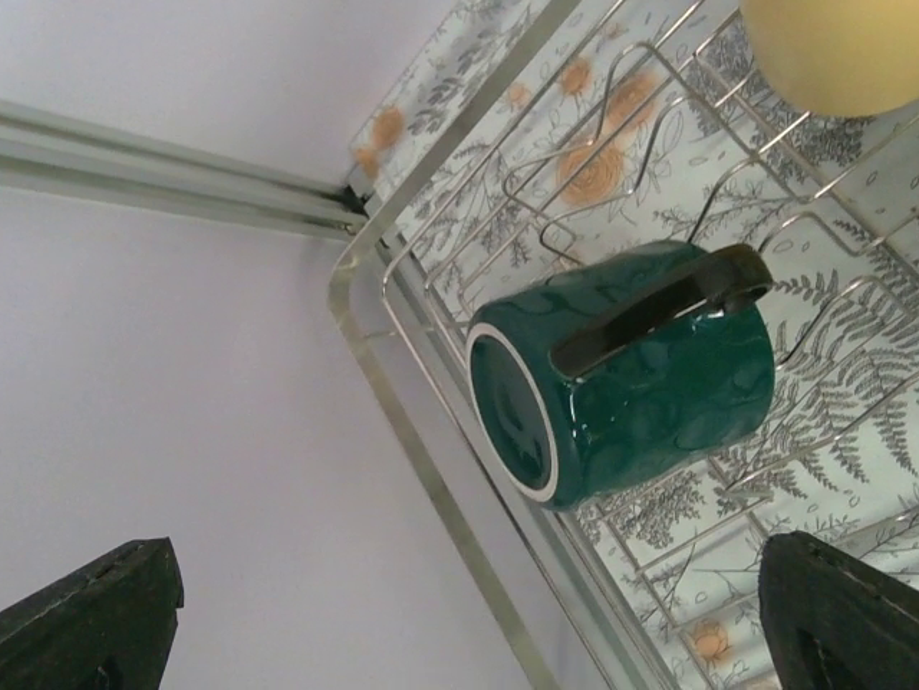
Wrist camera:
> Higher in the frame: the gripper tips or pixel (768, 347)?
pixel (768, 347)
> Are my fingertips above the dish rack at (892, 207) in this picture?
no
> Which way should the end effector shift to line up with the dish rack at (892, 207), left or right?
right
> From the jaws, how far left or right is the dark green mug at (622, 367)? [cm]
right by 5.1 cm
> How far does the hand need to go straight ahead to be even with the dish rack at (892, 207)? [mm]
around 191 mm
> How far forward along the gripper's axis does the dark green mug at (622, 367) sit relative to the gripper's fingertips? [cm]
around 10.7 cm
